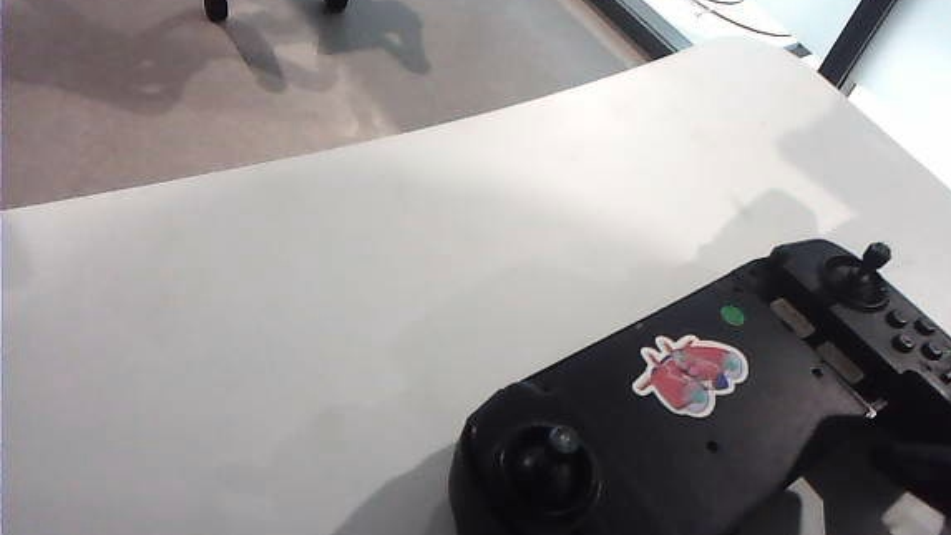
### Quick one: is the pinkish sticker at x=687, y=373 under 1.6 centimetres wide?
nope

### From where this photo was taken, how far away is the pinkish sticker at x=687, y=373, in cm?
29.9 centimetres

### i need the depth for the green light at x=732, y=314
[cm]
32.6 centimetres

